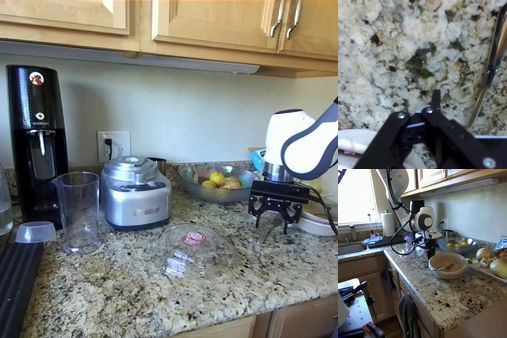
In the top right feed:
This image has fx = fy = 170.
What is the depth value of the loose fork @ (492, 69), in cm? I'd estimate 14.9 centimeters.
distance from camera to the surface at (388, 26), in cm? Approximately 14.9 centimeters.
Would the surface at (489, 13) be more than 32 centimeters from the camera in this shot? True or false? False
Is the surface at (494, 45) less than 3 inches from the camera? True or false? False
